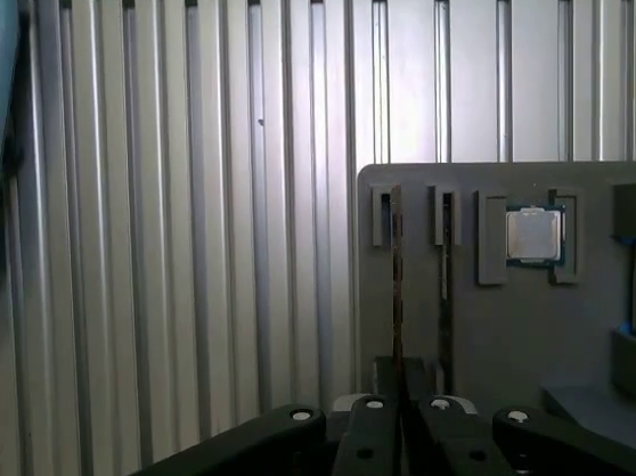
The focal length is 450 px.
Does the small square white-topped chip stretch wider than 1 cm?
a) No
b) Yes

b

